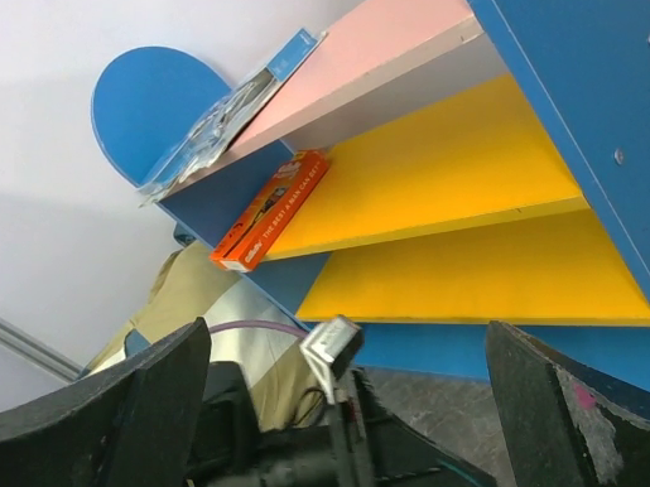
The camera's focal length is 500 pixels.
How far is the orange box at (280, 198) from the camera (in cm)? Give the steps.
Actual size ~ 19.1 cm
Edges: (227, 267), (317, 152)
Size in the image = sqrt((317 - 227)**2 + (267 - 152)**2) = 146 px
Depth = focal length * actual size / size in the image = 500 * 19.1 / 146 = 65.4 cm
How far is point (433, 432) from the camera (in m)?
0.61
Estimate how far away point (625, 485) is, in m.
0.07
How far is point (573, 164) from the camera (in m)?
0.29
